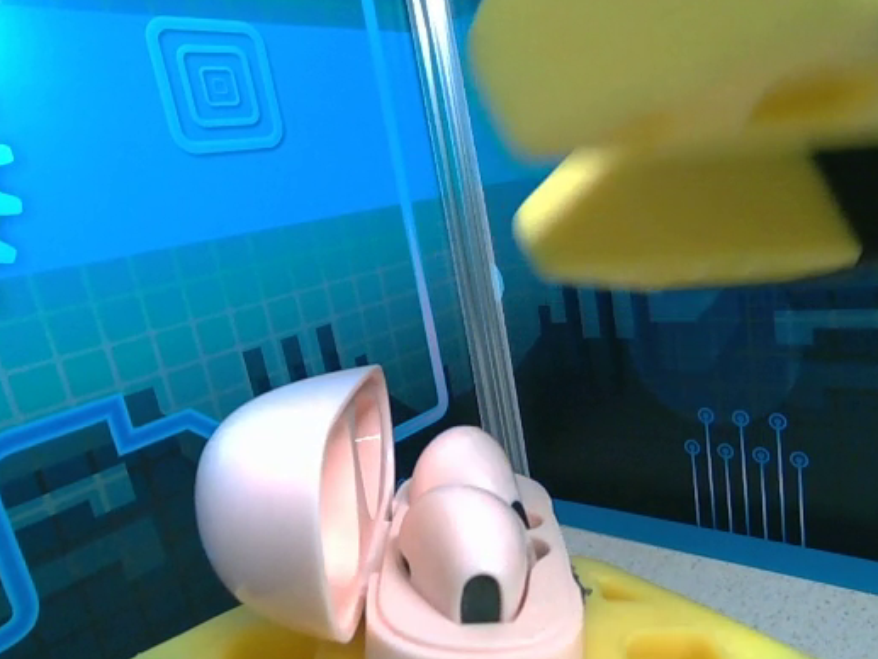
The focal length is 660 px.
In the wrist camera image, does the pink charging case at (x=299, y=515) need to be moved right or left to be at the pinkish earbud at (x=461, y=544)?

Right.

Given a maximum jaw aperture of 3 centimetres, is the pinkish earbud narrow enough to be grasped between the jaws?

Yep.

